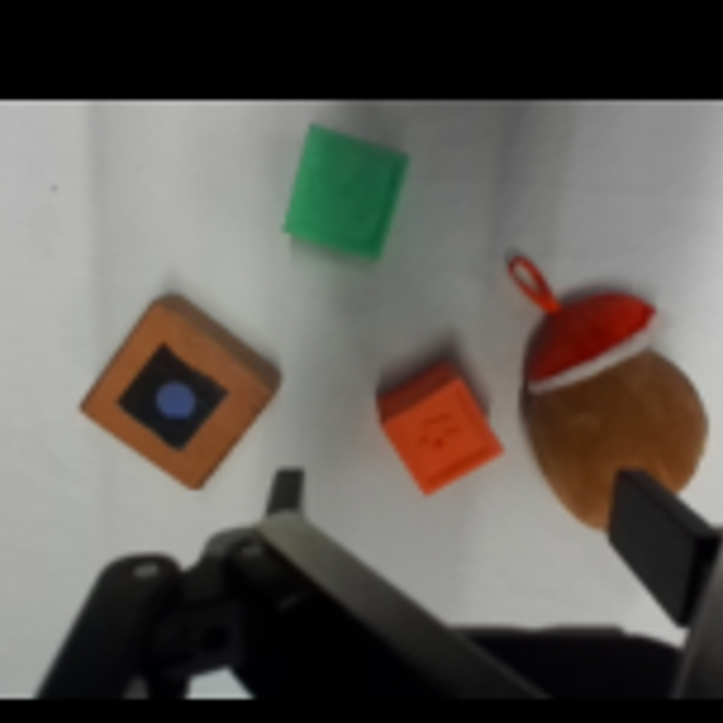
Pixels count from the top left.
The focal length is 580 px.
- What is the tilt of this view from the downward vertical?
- 12°.
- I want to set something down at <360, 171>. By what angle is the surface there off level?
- 3°.
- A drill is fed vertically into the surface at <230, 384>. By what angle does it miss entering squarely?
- 1°.
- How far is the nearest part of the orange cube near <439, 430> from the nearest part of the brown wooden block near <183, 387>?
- 67 mm.
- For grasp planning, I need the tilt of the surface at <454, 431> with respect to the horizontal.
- 4°.
